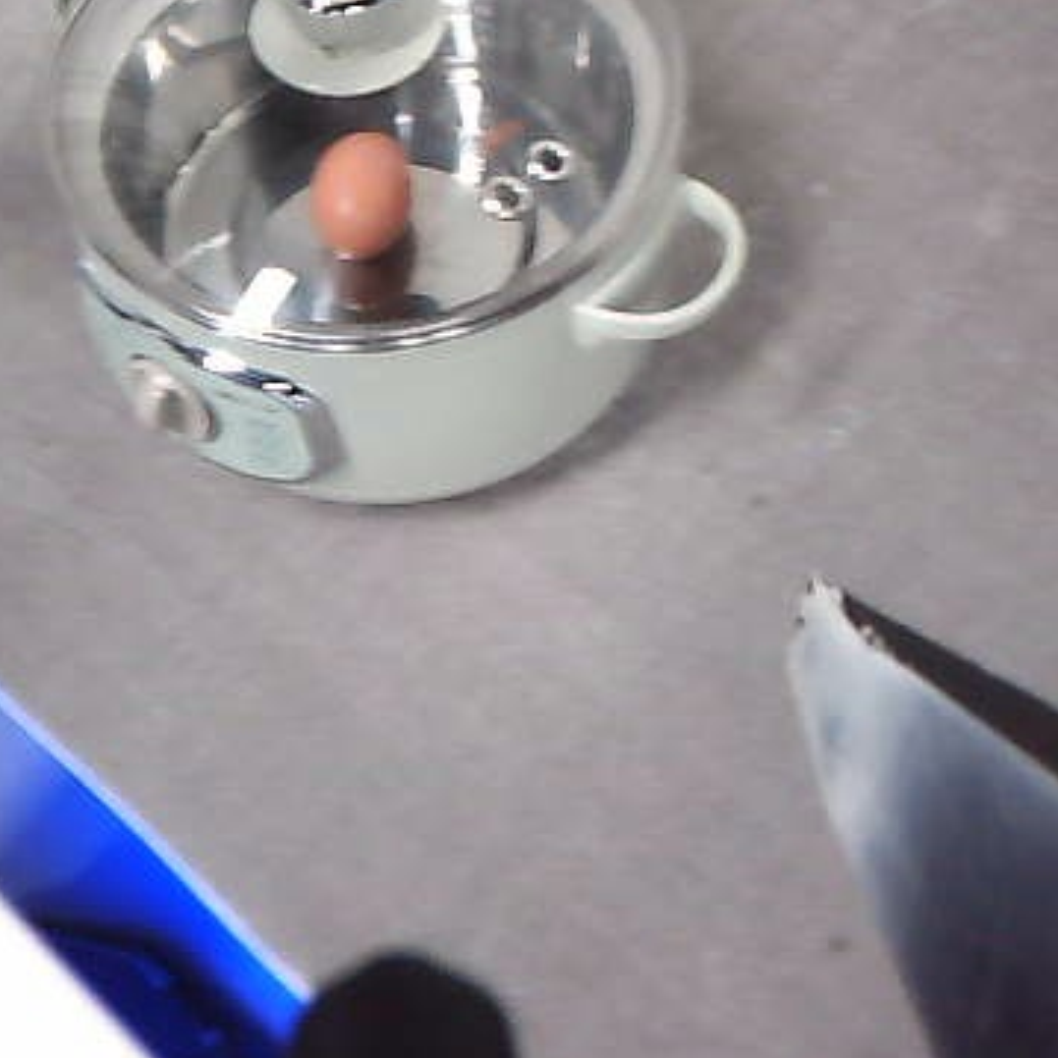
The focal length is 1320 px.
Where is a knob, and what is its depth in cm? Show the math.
Position in the image: (169, 408)
Edge pixels: (126, 365), (201, 440)
Apparent span = sqrt((201 - 126)**2 + (440 - 365)**2) = 106 px
True span ~ 3.9 cm
Distance = focal length * true span / apparent span = 1320 * 3.9 / 106 = 48.6 cm
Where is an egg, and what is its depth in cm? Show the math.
Position in the image: (361, 184)
Edge pixels: (361, 134), (361, 257)
Apparent span = 257 - 134 = 123 px
True span ~ 5.0 cm
Distance = focal length * true span / apparent span = 1320 * 5.0 / 123 = 53.7 cm
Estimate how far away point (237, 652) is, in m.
0.52
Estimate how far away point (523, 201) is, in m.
0.57
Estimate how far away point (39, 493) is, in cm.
56.7
